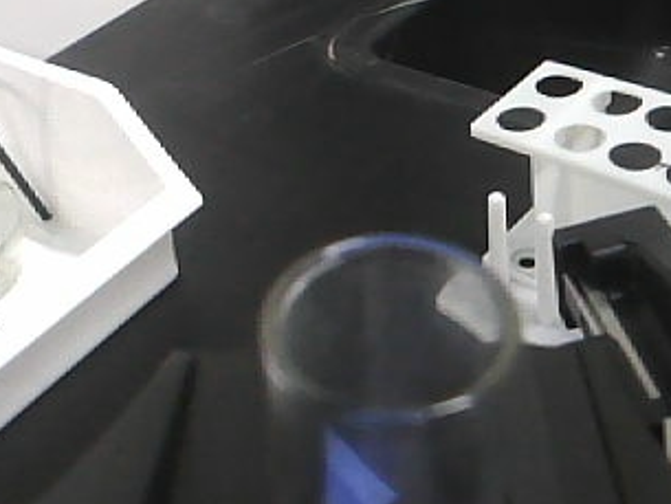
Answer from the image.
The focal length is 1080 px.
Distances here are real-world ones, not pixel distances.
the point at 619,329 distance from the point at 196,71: 573 mm.
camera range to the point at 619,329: 247 mm.
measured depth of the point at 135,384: 553 mm.
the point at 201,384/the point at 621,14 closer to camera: The point at 201,384.
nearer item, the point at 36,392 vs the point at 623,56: The point at 36,392.
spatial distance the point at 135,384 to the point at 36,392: 48 mm.
